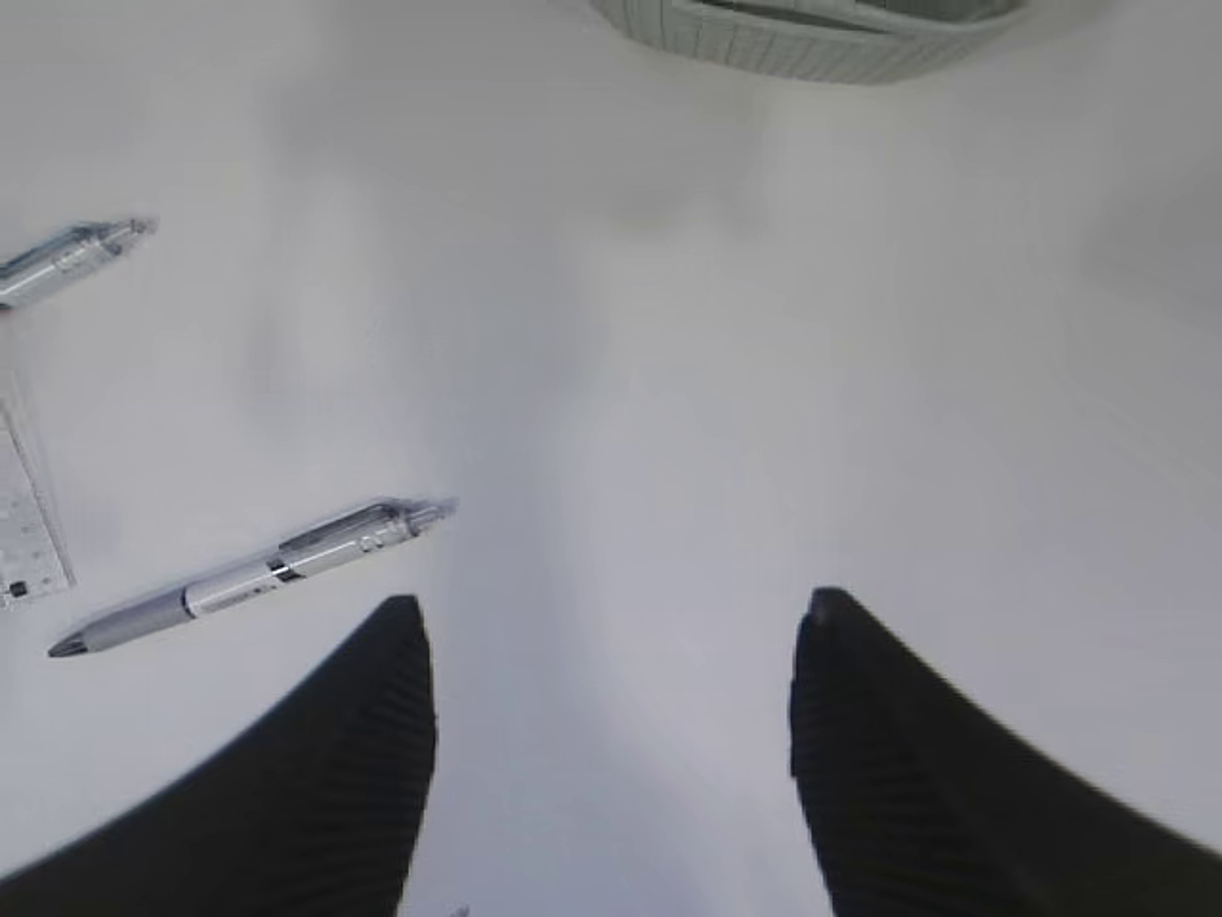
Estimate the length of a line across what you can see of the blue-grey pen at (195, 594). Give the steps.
Real size ≈ 15.1 cm
Endpoints: (50, 649), (444, 502)
Size in the image = √((444 − 50)² + (649 − 502)²) = 421 px
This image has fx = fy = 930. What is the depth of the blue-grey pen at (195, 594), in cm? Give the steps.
Distance = focal length × real size / size in the image = 930 × 15.1 / 421 = 33.4 cm
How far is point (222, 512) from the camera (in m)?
0.343
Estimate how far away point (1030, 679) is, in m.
0.339
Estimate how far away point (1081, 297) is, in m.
0.333
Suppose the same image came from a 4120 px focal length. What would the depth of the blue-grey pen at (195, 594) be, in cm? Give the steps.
Distance = focal length × real size / size in the image = 4120 × 15.1 / 421 = 147.8 cm
